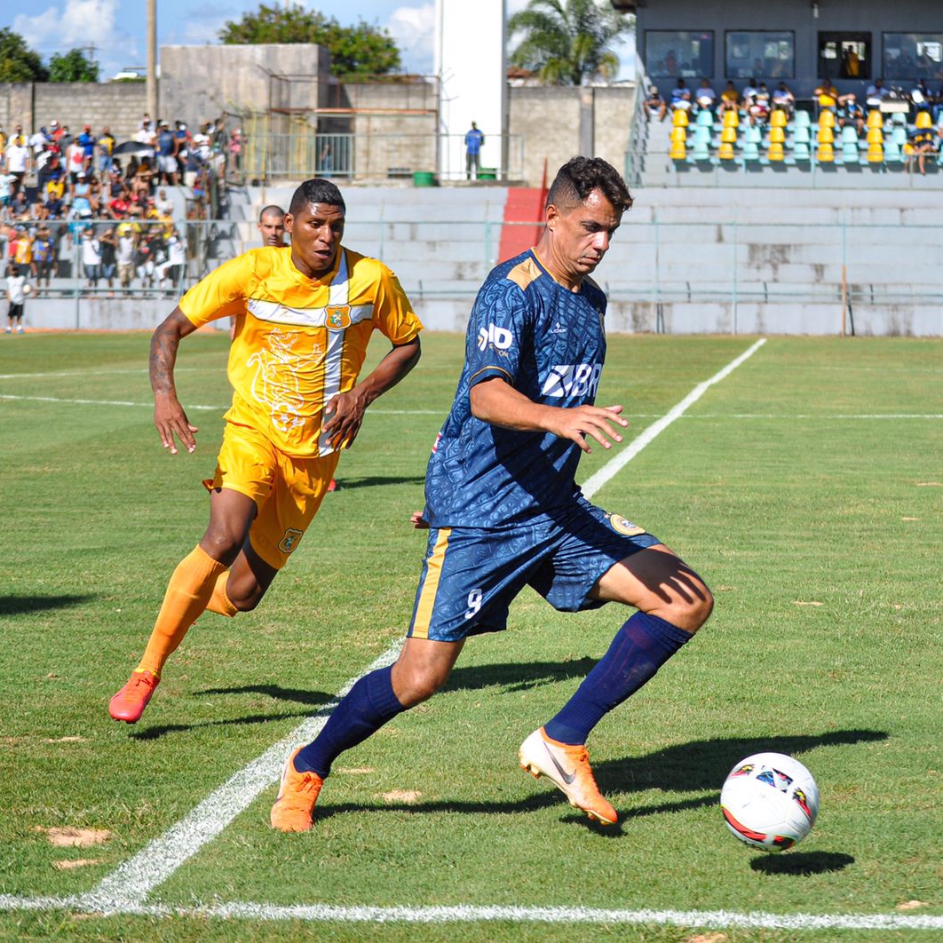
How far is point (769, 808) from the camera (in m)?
4.438
